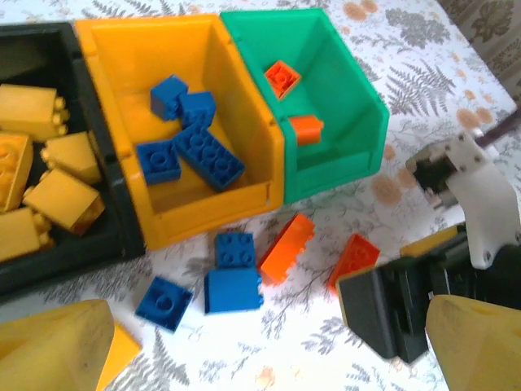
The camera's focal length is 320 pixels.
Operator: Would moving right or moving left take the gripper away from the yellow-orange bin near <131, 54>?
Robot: right
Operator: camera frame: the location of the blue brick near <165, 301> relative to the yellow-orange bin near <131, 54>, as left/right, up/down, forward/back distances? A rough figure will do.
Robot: 4cm right / 20cm down / 4cm back
